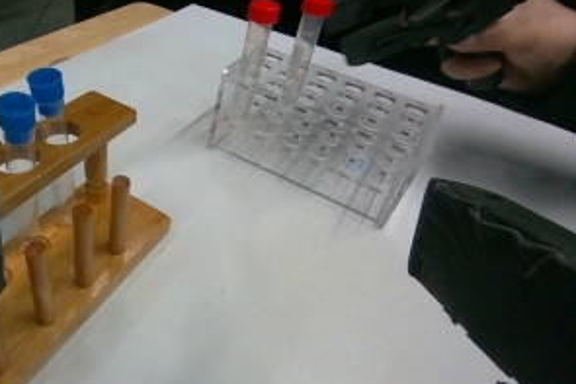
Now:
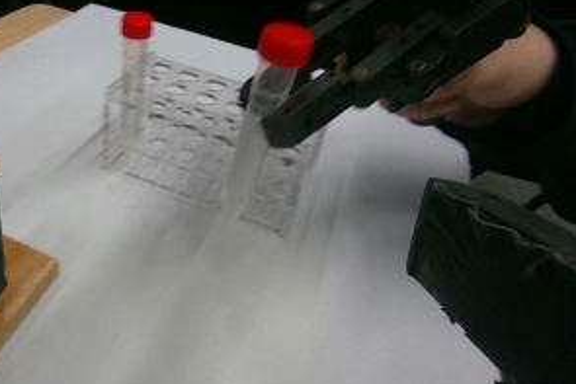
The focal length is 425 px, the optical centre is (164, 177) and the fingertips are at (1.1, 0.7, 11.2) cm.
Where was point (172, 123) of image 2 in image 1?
[281, 108]
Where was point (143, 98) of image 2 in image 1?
[256, 82]
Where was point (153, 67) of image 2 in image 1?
[265, 56]
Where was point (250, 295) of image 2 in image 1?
[349, 274]
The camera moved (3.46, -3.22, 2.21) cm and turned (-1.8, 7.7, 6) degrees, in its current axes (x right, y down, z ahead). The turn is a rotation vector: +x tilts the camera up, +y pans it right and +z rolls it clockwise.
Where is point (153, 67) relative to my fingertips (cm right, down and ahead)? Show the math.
Same point in image 1: (265, 56)
Lens distortion: small
With the camera's turn undone = (265, 56) rotated by (1.8, -7.7, -6) degrees = (193, 37)
Parallax in x = 193 − 153 = 40 px
Pixels from centre = 193 − 164 = 29 px
Depth = (focal length × move right − pixels from centre × move ahead) ÷ parallax = (425 × 3.46 − 29 × 2.21) ÷ 40 = (1470.5 − 64.09) ÷ 40 = 1406.41 ÷ 40 = 35.2 cm
Right of the camera = (x − centre x) × depth ÷ focal length = (153 − 164) × 35.2 ÷ 425 = -0.9 cm
Down from the camera = (y − centre y) × depth ÷ focal length = (67 − 177) × 35.2 ÷ 425 = -9.1 cm
From the fingertips = (right, down, depth) − fingertips = (-0.9, -9.1, 35.2) − (1.1, 0.7, 11.2) = (-2.0, -9.8, 24.0) cm
Between the fingers? no
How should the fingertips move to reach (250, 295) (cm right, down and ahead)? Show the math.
Same point in image 1: (349, 274)
Lens distortion: small
With the camera's turn undone = (349, 274) rotated by (1.8, -7.7, -6) degrees = (291, 240)
Parallax in y = 240 − 295 = -55 px
Pixels from centre = 240 − 177 = 63 px
Depth = (focal length × move down − pixels from centre × move ahead) ÷ parallax = (425 × (-3.22) − 63 × 2.21) ÷ (-55) = (-1368.5 − 139.23) ÷ (-55) = -1507.73 ÷ (-55) = 27.4 cm
Right of the camera = (x − centre x) × depth ÷ focal length = (250 − 164) × 27.4 ÷ 425 = 5.5 cm
Down from the camera = (y − centre y) × depth ÷ focal length = (295 − 177) × 27.4 ÷ 425 = 7.6 cm
From the fingertips = (right, down, depth) − fingertips = (5.5, 7.6, 27.4) − (1.1, 0.7, 11.2) = (4.4, 6.9, 16.2) cm
Between the fingers? no
